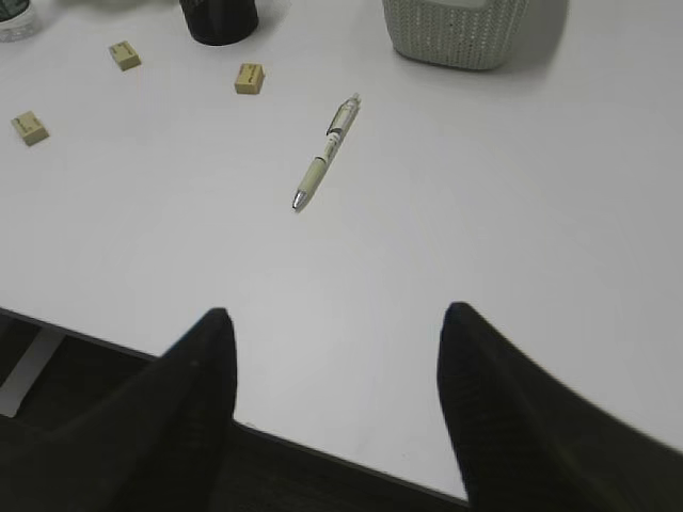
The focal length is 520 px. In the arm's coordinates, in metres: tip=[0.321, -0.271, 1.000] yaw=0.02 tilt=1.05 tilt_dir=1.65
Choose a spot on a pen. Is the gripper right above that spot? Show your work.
Pen: at (326, 155)
Where the gripper would land: (373, 502)
Error right in the image ≈ -0.027 m
Error up in the image ≈ 0.269 m
Image right, in the arm's axes = (cos(yaw), sin(yaw)) = (cos(0.02), sin(0.02)) = (1.000, 0.020)
Image up, in the arm's axes = (-sin(yaw), cos(yaw)) = (-0.020, 1.000)
Move = error right · image right + error up · image up = -0.027 · (1.000, 0.020) + 0.269 · (-0.020, 1.000) = (-0.032, 0.268) m
New position = tip + move = (0.321, -0.271) + (-0.032, 0.268) = (0.289, -0.003) m
Length of the move = √((-0.032)² + 0.268²) = 0.270 m
Lined up (within 0.02 m)? 0.270 ≥ 0.02, so no
